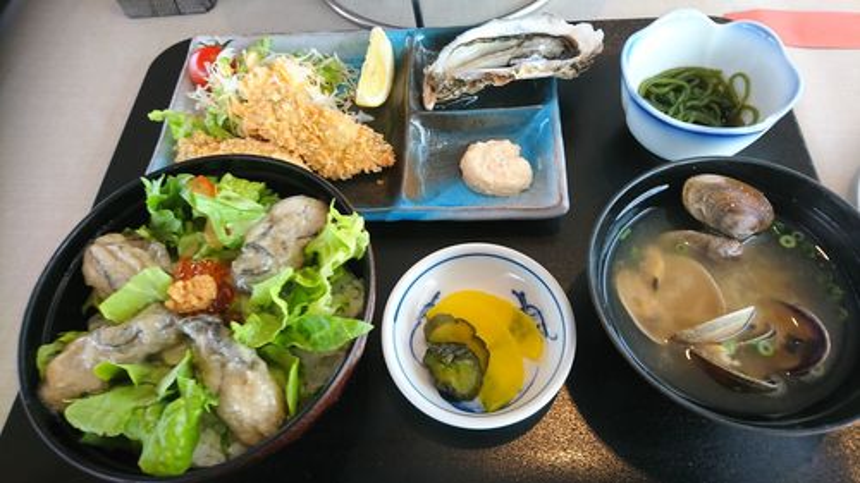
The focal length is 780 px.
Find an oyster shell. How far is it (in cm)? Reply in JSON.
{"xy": [509, 55], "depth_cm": 46.2}
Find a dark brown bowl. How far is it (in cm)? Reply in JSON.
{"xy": [73, 296], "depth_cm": 34.5}
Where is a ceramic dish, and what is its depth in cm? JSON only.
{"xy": [430, 133], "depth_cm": 45.6}
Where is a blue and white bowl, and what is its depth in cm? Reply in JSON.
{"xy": [499, 284], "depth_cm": 37.5}
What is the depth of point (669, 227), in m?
0.37
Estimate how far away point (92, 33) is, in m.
0.62
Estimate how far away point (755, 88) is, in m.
0.42
